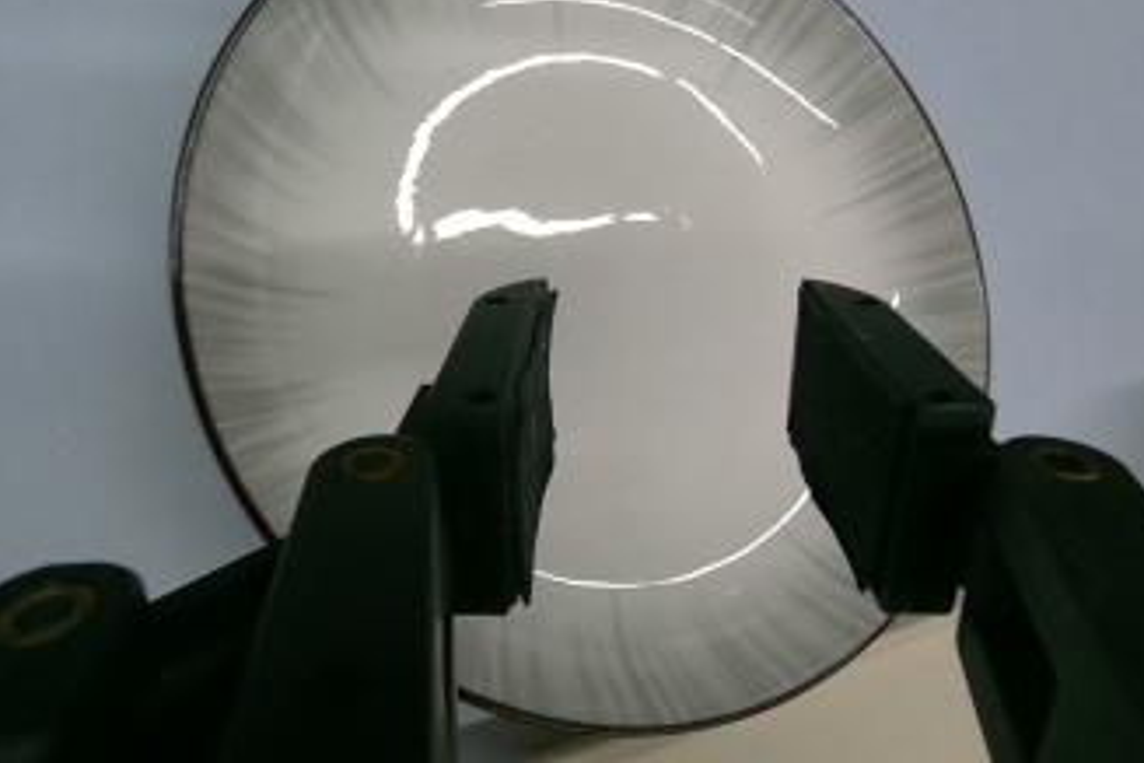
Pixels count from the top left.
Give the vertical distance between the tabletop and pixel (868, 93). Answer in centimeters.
2.6 cm
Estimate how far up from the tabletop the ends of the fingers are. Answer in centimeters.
6.7 cm
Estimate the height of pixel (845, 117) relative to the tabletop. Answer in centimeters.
2.0 cm
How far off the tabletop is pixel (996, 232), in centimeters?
0.0 cm
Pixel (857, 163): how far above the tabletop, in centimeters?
1.8 cm
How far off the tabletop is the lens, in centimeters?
16.6 cm
